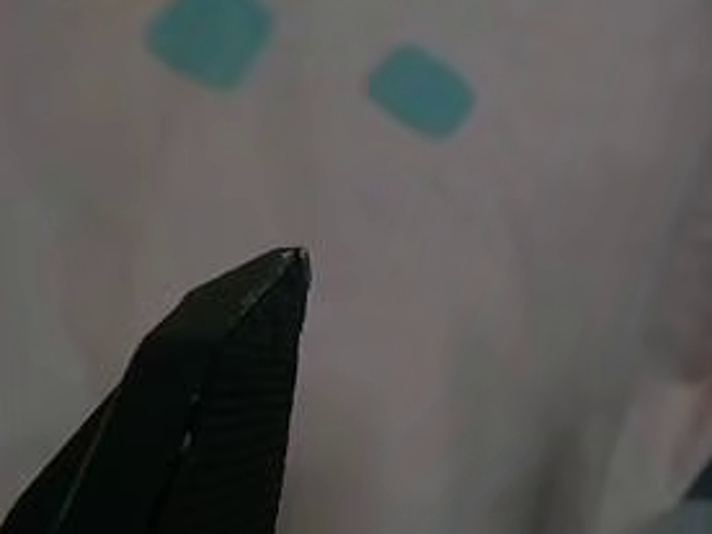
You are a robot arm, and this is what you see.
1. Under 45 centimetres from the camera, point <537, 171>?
Yes.
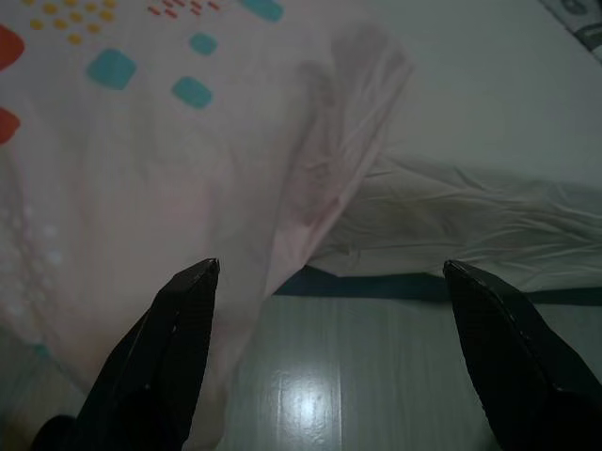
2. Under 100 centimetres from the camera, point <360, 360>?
Yes.
